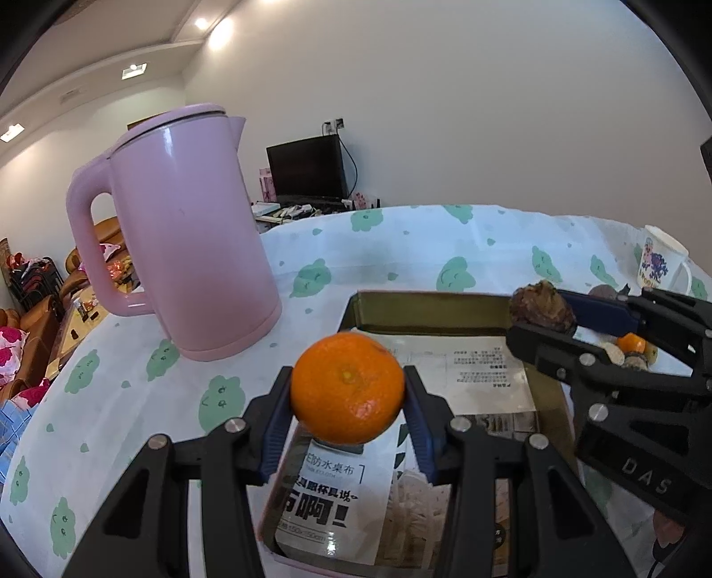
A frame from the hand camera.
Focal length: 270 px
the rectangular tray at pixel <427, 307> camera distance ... 0.220 metres
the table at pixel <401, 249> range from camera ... 0.334 metres
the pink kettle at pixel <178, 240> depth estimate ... 0.184 metres
